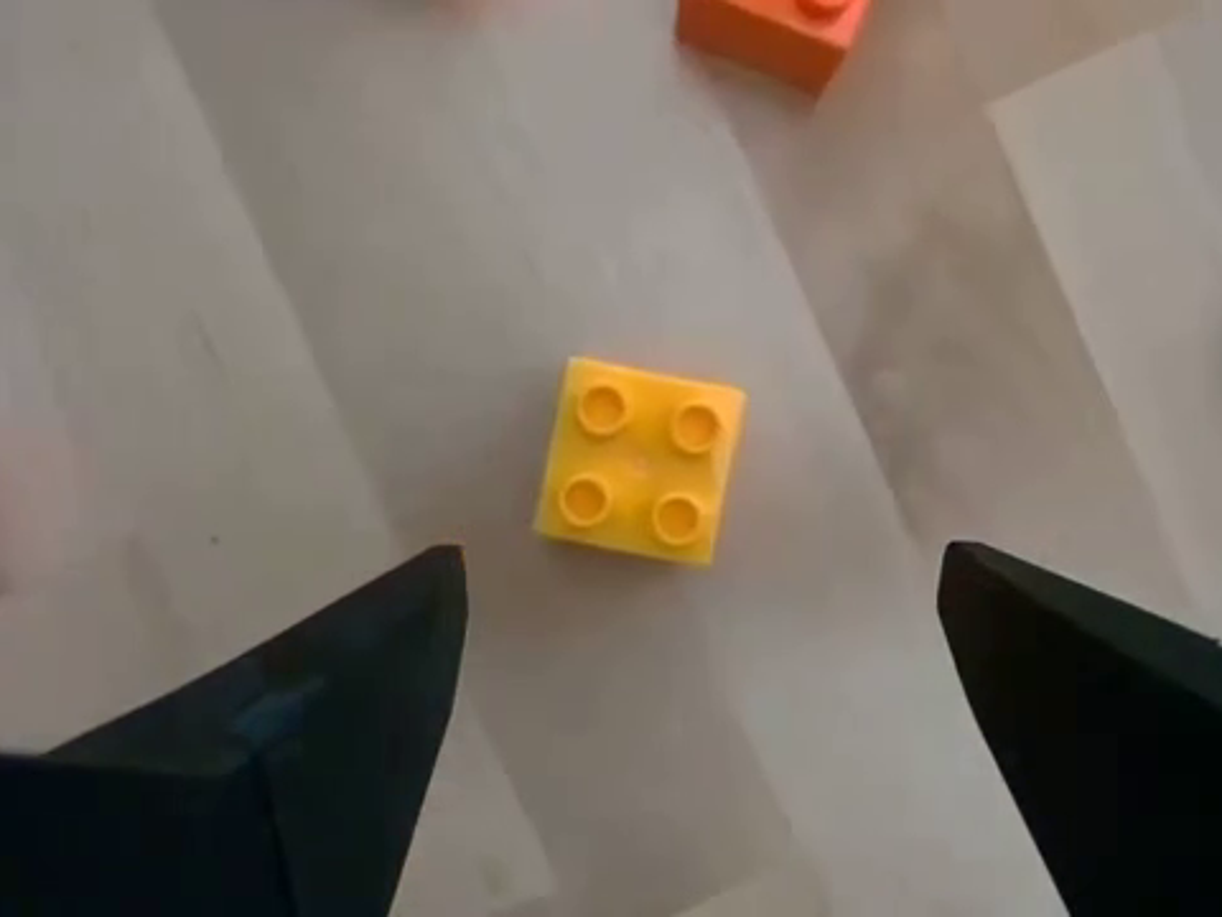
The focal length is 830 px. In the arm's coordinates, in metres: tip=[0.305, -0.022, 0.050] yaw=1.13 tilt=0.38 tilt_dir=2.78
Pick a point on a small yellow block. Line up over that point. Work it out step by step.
Small yellow block: at (642, 459)
Going straight down, the gripper lands at: (694, 569)
Offset right in the image ~ -0.009 m
Offset up in the image ~ 0.019 m
Image right, in the arm's axes = (cos(yaw), sin(yaw)) = (cos(1.13), sin(1.13)) = (0.427, 0.904)
Image up, in the arm's axes = (-sin(yaw), cos(yaw)) = (-0.904, 0.427)
Move = offset right * image right + offset up * image up = -0.009 * (0.427, 0.904) + 0.019 * (-0.904, 0.427) = (-0.021, 0.000) m
New position = tip + move = (0.305, -0.022) + (-0.021, 0.000) = (0.284, -0.022) m
Length of the move = sqrt((-0.021)**2 + 0.000**2) = 0.021 m
Already lined up (within 0.02 m)? 0.021 >= 0.02, so no
